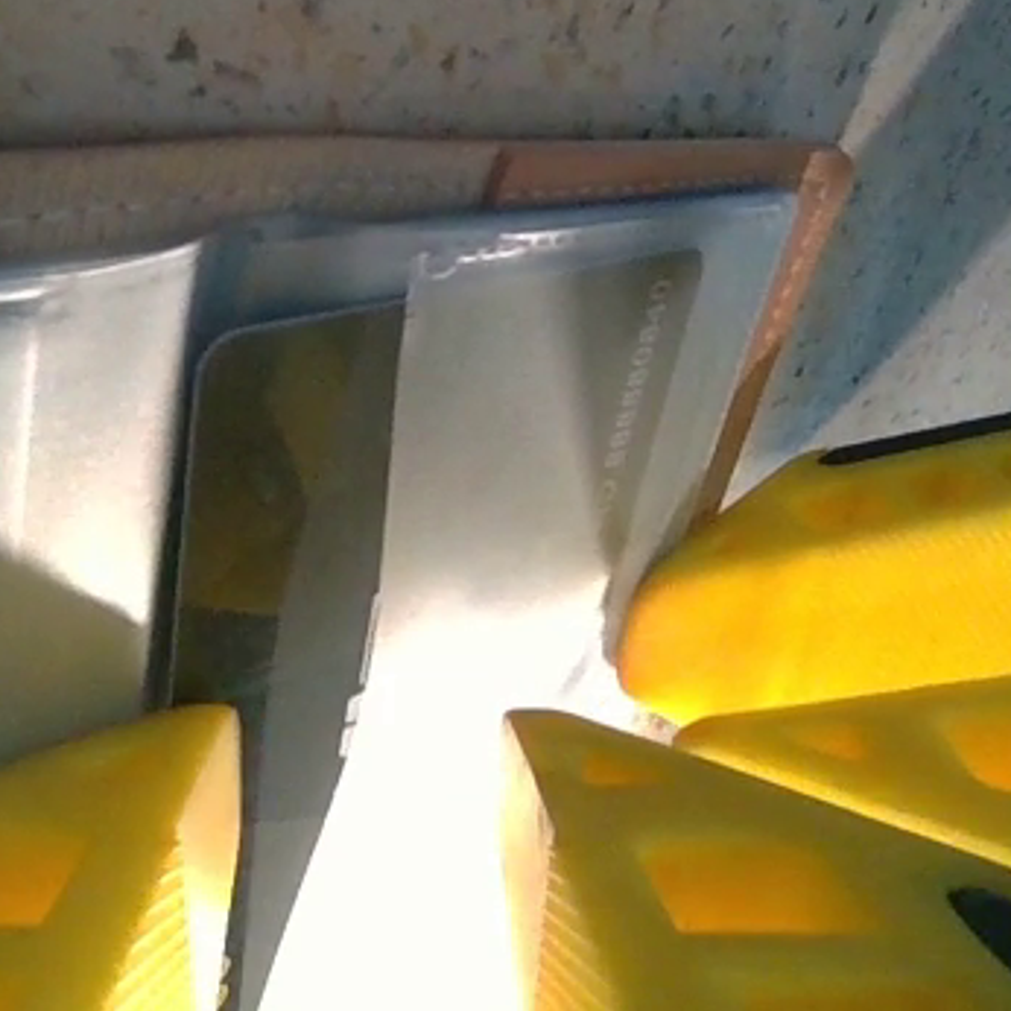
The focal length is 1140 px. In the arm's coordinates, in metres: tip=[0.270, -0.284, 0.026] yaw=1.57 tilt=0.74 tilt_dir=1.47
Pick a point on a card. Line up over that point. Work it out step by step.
Card: at (290, 498)
Where the gripper would land: (294, 703)
Offset right in the image ≈ 0.000 m
Offset up in the image ≈ 0.023 m
Image right, in the arm's axes = (cos(yaw), sin(yaw)) = (cos(1.57), sin(1.57)) = (0.001, 1.000)
Image up, in the arm's axes = (-sin(yaw), cos(yaw)) = (-1.000, 0.001)
Move = offset right · image right + offset up · image up = 0.000 · (0.001, 1.000) + 0.023 · (-1.000, 0.001) = (-0.023, 0.000) m
Goal = tip + move = (0.270, -0.284) + (-0.023, 0.000) = (0.247, -0.284) m
Length of the move = √((-0.023)² + 0.000²) = 0.023 m
Already lined up (within 0.02 m)? 0.023 ≥ 0.02, so no
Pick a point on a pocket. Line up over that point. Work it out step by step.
Pocket: at (539, 425)
Where the gripper would land: (294, 703)
Offset right in the image ≈ 0.029 m
Offset up in the image ≈ 0.017 m
Image right, in the arm's axes = (cos(yaw), sin(yaw)) = (cos(1.57), sin(1.57)) = (0.001, 1.000)
Image up, in the arm's axes = (-sin(yaw), cos(yaw)) = (-1.000, 0.001)
Move = offset right · image right + offset up · image up = 0.029 · (0.001, 1.000) + 0.017 · (-1.000, 0.001) = (-0.017, 0.029) m
Goal = tip + move = (0.270, -0.284) + (-0.017, 0.029) = (0.253, -0.255) m
Length of the move = √((-0.017)² + 0.029²) = 0.034 m
Already lined up (within 0.02 m)? 0.034 ≥ 0.02, so no
